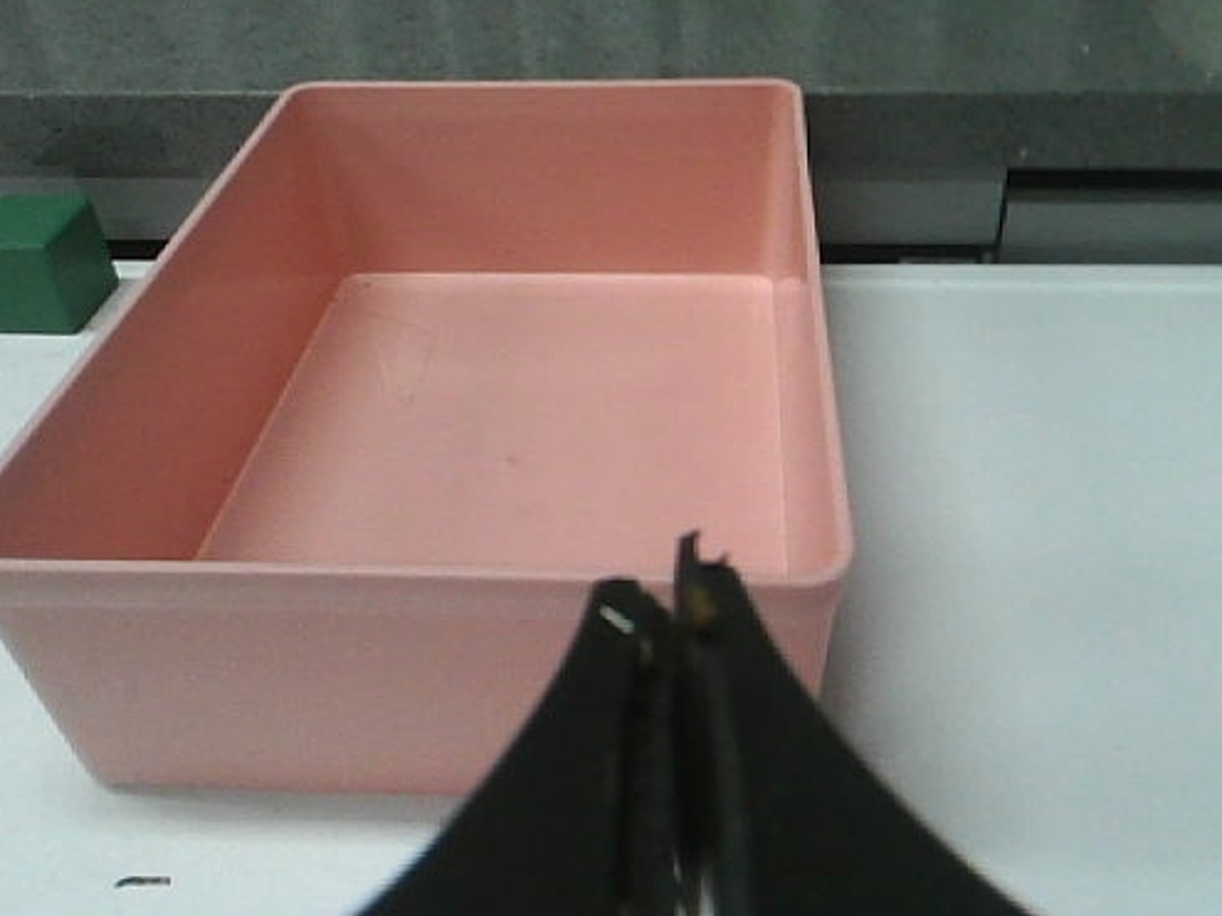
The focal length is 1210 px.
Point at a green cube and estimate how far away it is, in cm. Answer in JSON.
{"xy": [35, 260], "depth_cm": 56.6}
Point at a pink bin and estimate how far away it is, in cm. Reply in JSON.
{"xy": [396, 697], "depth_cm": 34.0}
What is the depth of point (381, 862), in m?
0.35
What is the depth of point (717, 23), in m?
0.65
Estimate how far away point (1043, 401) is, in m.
0.52
